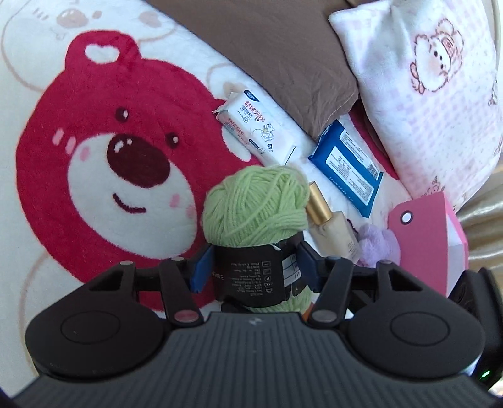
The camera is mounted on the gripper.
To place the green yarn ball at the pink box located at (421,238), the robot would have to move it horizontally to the right in the image.
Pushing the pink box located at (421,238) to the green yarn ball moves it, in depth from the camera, closer
